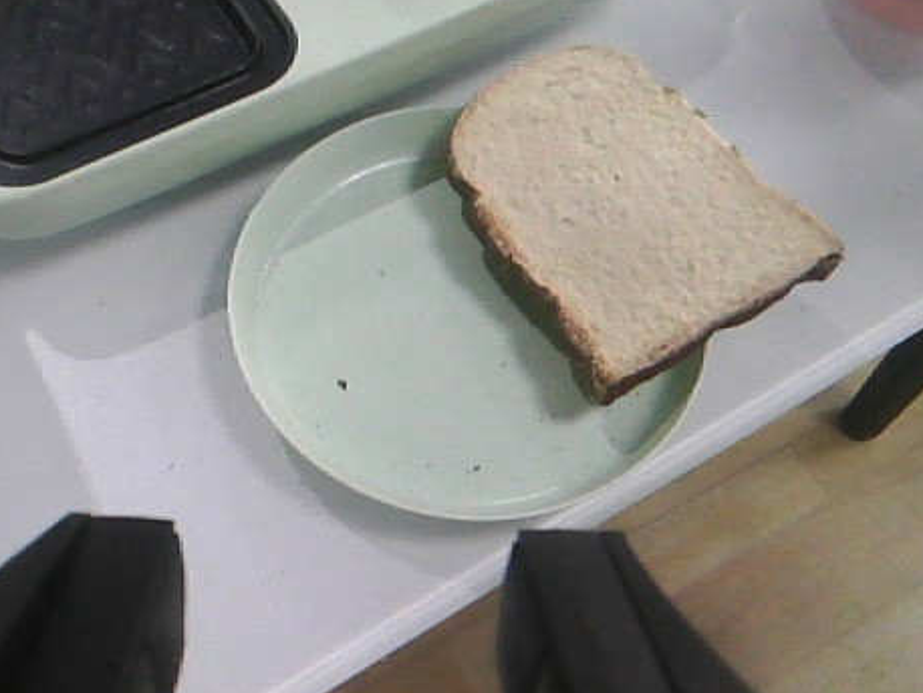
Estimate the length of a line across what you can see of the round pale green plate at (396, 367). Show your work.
Actual size ≈ 17.5 cm
Edges: (274, 182), (590, 493)
Size in the image = √((590 - 274)² + (493 - 182)²) = 443 px
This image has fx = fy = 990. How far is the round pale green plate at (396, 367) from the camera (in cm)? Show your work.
Distance = focal length × actual size / size in the image = 990 × 17.5 / 443 = 39.1 cm
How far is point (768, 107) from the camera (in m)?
0.457
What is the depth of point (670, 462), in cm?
37.3
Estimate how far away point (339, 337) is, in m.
0.391
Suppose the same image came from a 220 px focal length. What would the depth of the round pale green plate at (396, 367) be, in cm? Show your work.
Distance = focal length × actual size / size in the image = 220 × 17.5 / 443 = 8.7 cm
